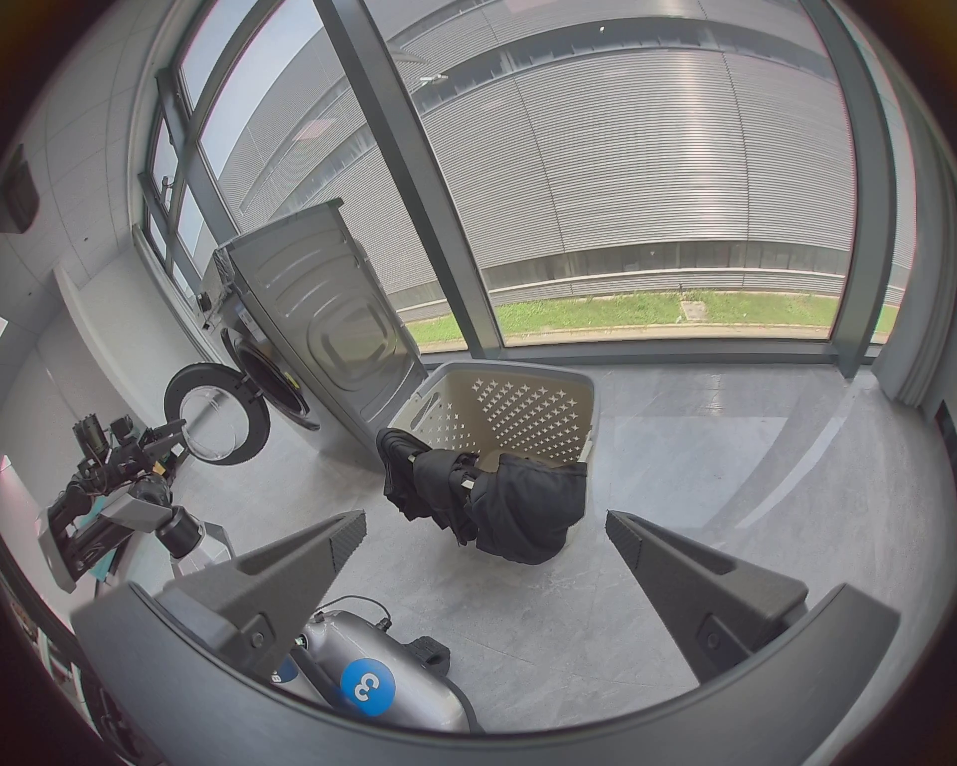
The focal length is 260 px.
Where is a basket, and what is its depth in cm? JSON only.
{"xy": [504, 418], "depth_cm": 66.1}
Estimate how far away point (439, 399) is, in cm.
61.2
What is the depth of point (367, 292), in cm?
72.3
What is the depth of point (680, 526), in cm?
44.9
